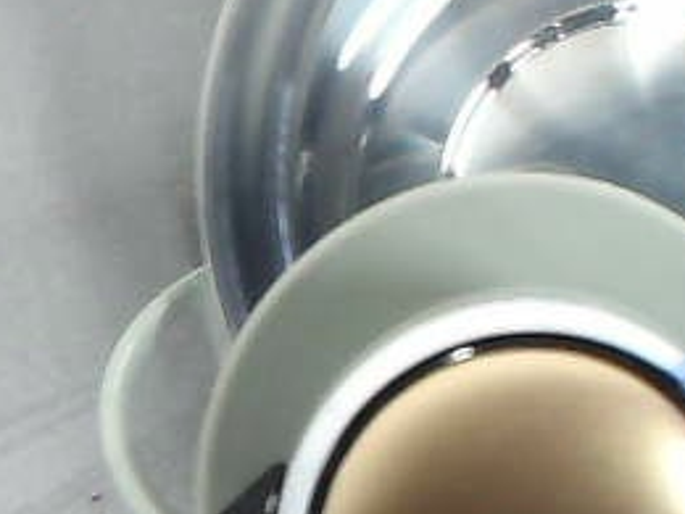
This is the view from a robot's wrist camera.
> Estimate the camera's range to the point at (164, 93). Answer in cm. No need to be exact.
From the lens, the point at (164, 93) is about 43 centimetres away.
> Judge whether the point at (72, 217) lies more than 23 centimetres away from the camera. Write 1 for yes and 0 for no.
1
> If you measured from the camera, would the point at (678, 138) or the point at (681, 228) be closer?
Comparing the point at (678, 138) and the point at (681, 228), the smaller distance from the camera belongs to the point at (681, 228).
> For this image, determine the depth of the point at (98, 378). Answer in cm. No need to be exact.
From the viewpoint of this photo, the point at (98, 378) is 42 centimetres away.
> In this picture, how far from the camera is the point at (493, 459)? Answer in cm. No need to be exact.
In camera coordinates, the point at (493, 459) has a depth of 9 centimetres.
